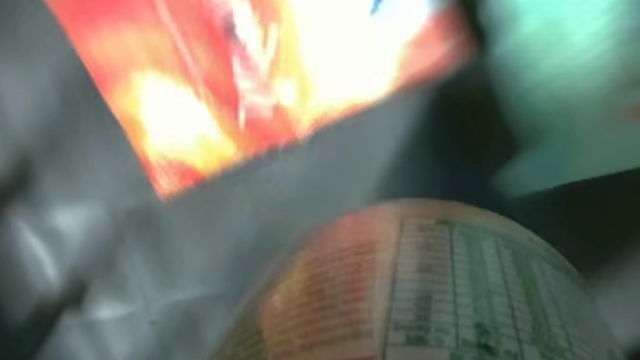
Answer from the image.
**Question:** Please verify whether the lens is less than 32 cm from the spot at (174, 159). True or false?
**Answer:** true

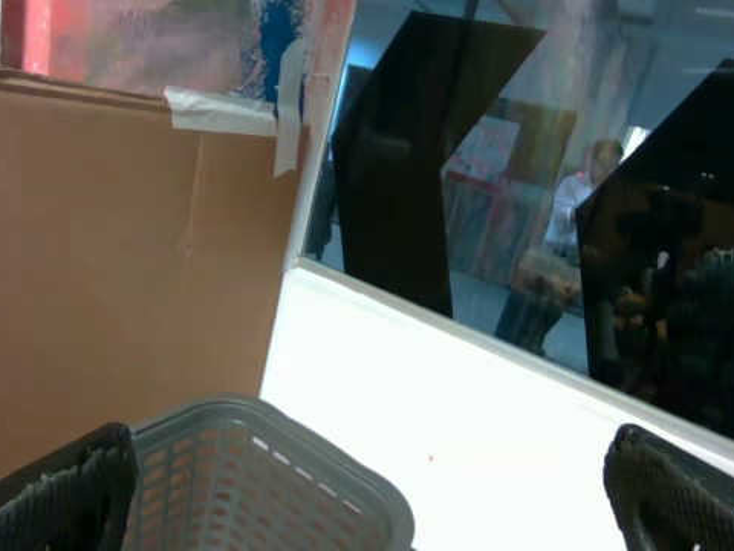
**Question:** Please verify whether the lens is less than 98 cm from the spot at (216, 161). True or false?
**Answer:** true

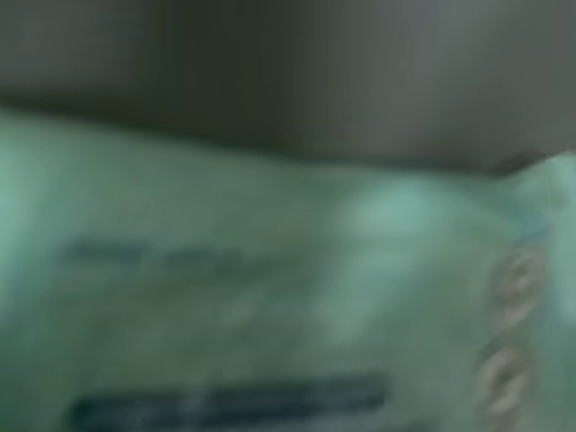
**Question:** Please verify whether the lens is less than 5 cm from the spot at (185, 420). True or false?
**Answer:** false

